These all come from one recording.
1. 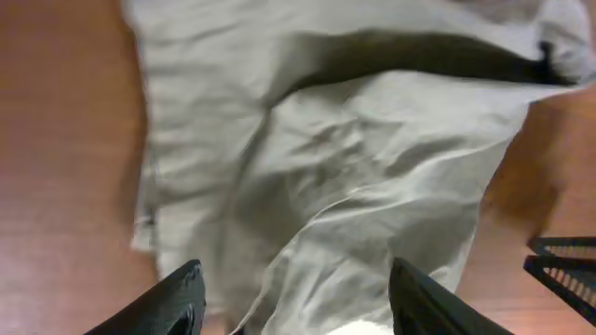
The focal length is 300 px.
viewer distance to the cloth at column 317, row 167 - 236mm
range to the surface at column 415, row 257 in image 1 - 288mm
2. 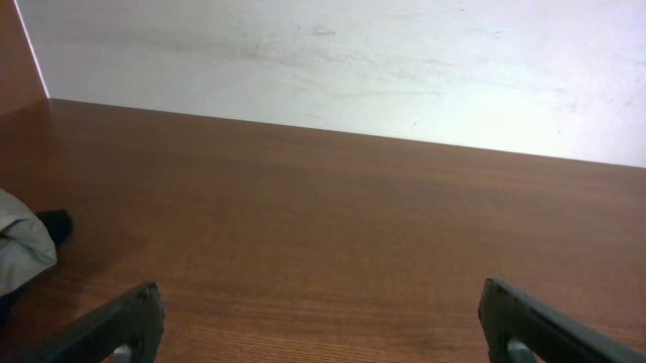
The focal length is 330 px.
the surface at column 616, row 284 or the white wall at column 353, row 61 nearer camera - the surface at column 616, row 284
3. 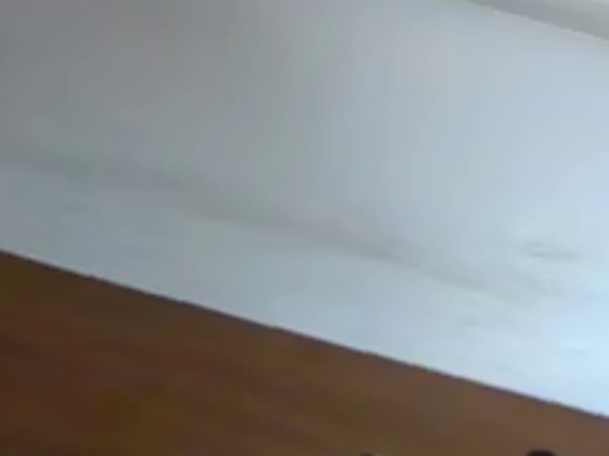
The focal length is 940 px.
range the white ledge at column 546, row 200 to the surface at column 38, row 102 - 376mm
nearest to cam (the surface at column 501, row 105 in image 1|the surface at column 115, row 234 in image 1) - the surface at column 115, row 234 in image 1
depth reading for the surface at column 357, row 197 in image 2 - 441mm
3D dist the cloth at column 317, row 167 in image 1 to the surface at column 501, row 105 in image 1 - 186mm
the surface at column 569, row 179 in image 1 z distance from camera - 356mm
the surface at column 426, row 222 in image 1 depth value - 287mm
